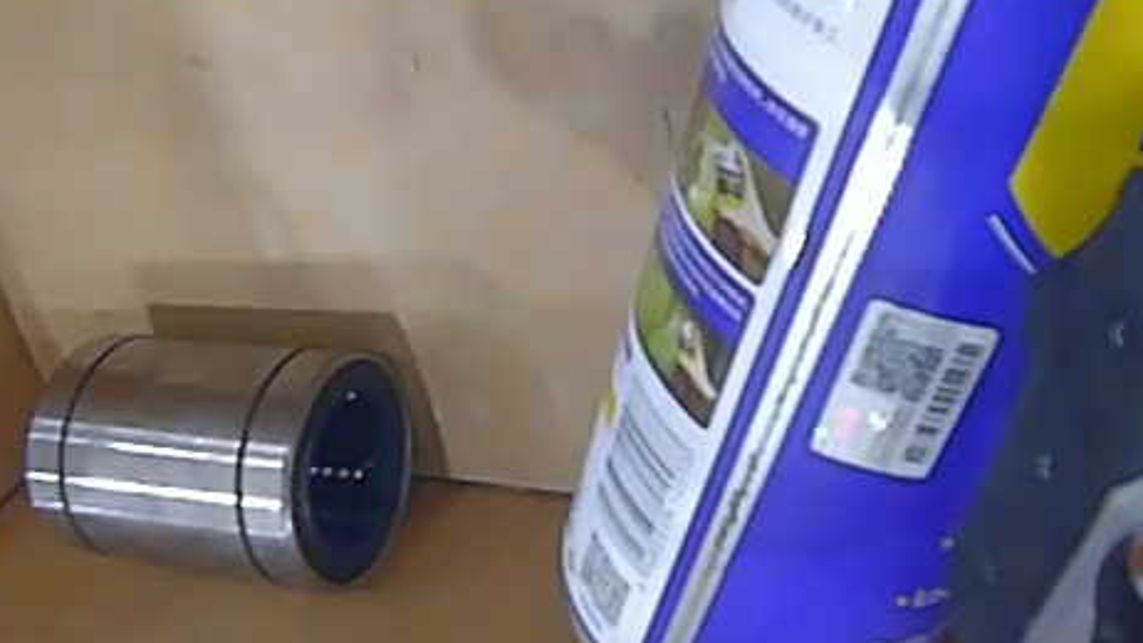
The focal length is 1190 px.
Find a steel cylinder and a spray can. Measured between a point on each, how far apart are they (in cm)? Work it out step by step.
Steel cylinder: at (216, 448), depth ≈ 24.4 cm
Spray can: at (961, 134), depth ≈ 12.2 cm
Gap across the image ≈ 12.2 cm
Depth gap = 24.4 - 12.2 = 12.2 cm
Distance = √(gap across the image² + depth gap²) = √(12.2² + 12.2²) = 17.3 cm
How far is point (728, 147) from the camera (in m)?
0.144
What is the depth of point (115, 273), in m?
0.289
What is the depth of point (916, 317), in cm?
13.6
